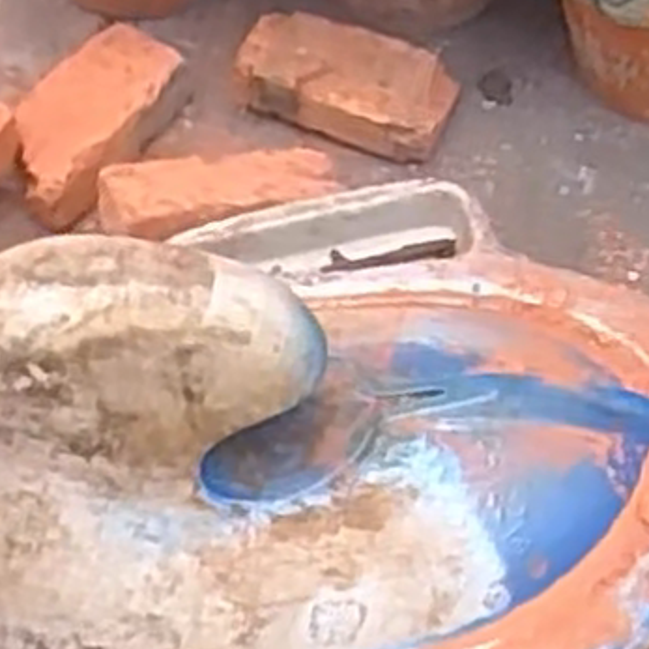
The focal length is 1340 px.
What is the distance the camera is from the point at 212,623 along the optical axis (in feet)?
2.173

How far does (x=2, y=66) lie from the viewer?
109.0 cm

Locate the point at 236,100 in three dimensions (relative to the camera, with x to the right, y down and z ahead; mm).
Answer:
(-69, -176, 1048)

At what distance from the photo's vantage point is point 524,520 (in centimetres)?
67.9

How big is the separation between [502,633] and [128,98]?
520 mm

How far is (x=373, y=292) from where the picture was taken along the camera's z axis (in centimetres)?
82.8

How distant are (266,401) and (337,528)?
79 mm

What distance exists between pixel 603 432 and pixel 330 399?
14.4cm

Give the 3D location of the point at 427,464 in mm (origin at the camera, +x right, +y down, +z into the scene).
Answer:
(52, 69, 678)

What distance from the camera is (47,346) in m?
0.585

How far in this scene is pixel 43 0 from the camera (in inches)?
44.82

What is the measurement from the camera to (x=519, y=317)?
0.798 meters

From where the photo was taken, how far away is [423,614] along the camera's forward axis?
26.48 inches

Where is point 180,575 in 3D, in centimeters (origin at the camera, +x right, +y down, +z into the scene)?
(-6.7, 11.7, 65.7)

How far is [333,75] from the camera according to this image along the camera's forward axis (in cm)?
100.0

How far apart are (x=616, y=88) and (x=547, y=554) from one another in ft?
1.451

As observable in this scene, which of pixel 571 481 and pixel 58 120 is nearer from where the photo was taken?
pixel 571 481

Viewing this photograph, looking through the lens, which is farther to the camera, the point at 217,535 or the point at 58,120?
the point at 58,120

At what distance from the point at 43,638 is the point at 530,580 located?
0.235 m

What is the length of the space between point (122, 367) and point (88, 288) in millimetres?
38
